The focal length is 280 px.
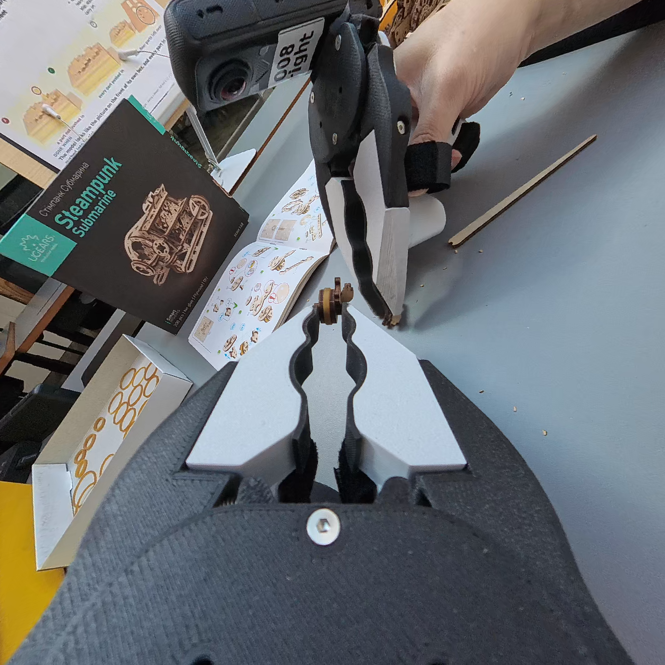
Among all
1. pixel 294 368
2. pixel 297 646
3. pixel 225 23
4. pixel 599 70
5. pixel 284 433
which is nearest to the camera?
pixel 297 646

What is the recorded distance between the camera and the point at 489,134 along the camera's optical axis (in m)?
0.229

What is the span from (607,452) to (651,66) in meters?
0.248

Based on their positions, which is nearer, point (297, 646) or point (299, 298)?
point (297, 646)

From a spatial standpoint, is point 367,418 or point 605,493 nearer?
point 367,418

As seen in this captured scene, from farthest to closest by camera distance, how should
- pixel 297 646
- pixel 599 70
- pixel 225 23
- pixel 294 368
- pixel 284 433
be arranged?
pixel 599 70
pixel 225 23
pixel 294 368
pixel 284 433
pixel 297 646

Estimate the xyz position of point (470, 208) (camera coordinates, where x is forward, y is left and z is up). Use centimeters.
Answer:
(20.6, -10.2, 9.2)

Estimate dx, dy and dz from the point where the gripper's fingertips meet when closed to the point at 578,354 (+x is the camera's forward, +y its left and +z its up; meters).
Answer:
(-0.019, -0.118, -0.025)

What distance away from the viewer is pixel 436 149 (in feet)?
0.506

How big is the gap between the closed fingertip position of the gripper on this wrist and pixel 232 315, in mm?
186

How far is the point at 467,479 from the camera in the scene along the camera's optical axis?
0.200 ft

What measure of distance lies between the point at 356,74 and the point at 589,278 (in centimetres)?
16.0

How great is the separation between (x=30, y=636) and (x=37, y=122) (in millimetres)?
552

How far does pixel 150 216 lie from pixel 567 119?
392 mm

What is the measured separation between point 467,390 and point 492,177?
16.4 cm

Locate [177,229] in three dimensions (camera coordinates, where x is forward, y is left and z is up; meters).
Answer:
(0.340, 0.189, 0.125)

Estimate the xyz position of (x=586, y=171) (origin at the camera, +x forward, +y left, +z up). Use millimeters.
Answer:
(172, -157, 99)

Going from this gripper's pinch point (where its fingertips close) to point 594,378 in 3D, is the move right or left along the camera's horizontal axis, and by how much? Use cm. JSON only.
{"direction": "right", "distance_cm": 11.9}

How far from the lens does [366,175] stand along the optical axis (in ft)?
0.522

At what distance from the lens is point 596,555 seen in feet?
0.340

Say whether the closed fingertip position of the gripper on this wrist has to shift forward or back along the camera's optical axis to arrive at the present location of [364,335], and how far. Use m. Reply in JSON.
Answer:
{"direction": "back", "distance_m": 0.045}

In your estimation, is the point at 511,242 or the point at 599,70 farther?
the point at 599,70

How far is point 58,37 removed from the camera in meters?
0.357

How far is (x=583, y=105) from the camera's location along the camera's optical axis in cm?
19.4

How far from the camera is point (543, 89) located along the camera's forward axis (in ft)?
0.720

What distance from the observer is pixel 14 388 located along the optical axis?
1.330 meters

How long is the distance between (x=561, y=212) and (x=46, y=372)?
14.506 ft
